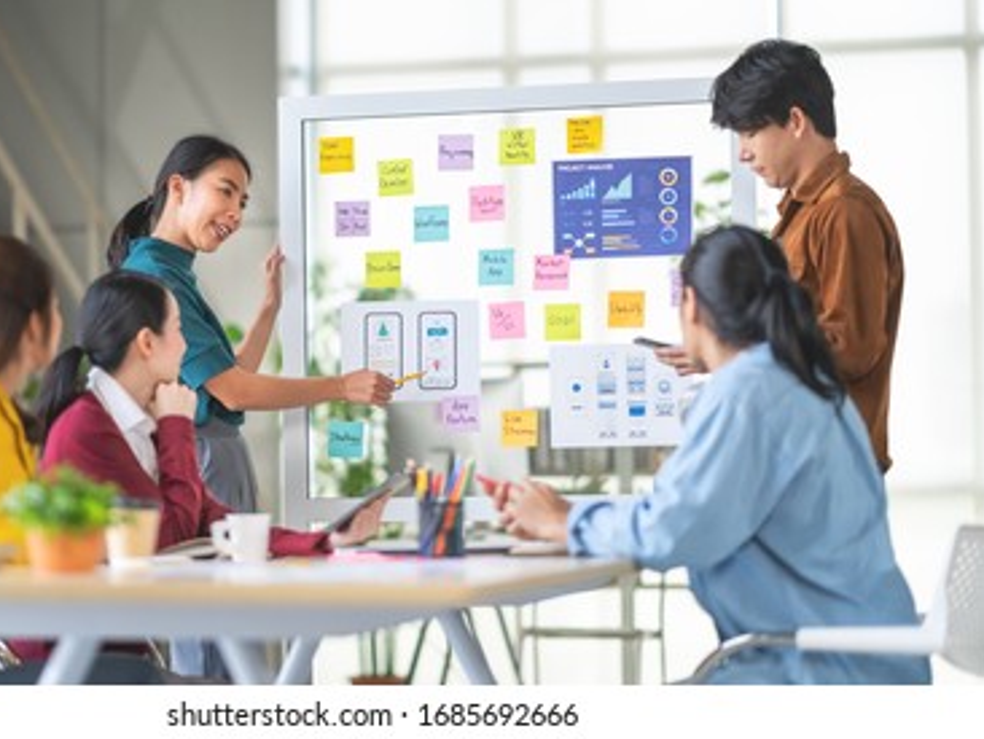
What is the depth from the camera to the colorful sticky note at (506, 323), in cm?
501.2
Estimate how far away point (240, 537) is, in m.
3.129
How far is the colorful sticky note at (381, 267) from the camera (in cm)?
506.6
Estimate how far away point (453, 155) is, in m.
5.078
